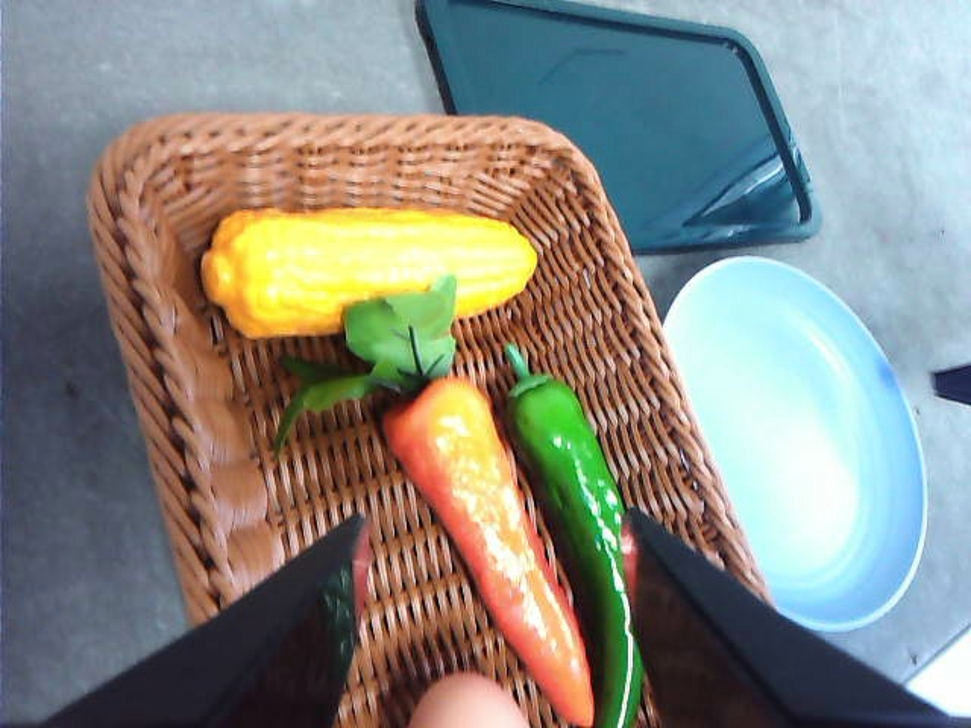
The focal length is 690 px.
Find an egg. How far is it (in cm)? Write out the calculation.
Pixel: (463, 698)
Endpoints: (419, 700), (513, 700)
Apparent size = 513 - 419 = 94 px
Actual size: about 3.4 cm
Depth = focal length * actual size / apparent size = 690 * 3.4 / 94 = 25.0 cm
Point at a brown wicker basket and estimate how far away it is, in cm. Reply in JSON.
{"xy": [210, 390], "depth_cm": 21.8}
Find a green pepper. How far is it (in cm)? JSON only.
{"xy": [557, 446], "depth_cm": 27.5}
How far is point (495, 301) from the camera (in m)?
0.290
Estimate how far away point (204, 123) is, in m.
0.223
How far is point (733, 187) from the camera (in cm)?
44.8
